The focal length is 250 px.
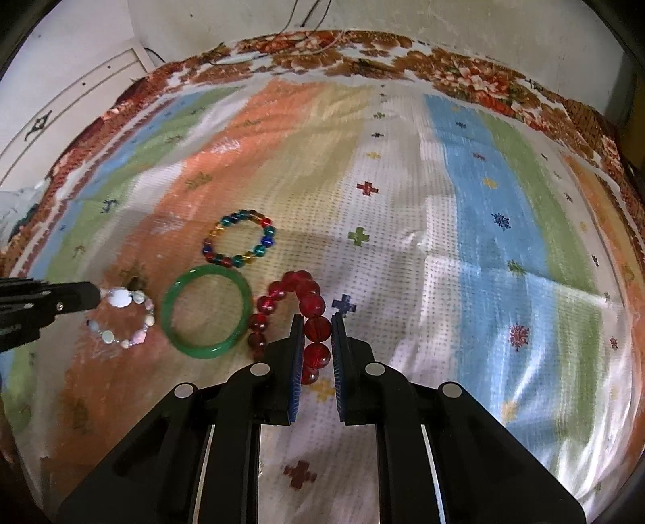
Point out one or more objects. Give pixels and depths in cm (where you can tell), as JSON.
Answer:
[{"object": "pale wall", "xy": [403, 20]}, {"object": "floral cloth", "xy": [463, 72]}, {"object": "striped cloth", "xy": [463, 193], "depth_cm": 21.3}, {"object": "white panelled door", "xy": [72, 96]}]

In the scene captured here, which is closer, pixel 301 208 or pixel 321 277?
pixel 321 277

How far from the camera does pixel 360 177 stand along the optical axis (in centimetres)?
22.8

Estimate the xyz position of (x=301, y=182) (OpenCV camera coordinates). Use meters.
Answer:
(-0.020, -0.078, 0.230)

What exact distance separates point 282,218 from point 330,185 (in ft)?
0.189

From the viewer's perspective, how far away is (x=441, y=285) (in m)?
0.165

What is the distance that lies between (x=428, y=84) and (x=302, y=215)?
1.602ft

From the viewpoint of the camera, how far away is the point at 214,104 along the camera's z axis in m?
0.376

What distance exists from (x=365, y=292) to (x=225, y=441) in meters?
0.134

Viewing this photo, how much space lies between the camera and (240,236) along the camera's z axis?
0.199 meters

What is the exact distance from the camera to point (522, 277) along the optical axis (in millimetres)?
163

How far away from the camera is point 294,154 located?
0.855ft

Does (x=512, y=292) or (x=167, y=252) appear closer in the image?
(x=512, y=292)

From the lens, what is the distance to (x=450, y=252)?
17.8cm

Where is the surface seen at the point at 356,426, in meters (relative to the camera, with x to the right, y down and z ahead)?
(0.021, 0.095, 0.122)

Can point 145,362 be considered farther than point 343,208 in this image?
No

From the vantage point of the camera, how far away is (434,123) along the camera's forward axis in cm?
30.5

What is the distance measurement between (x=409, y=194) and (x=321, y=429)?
20.1 cm
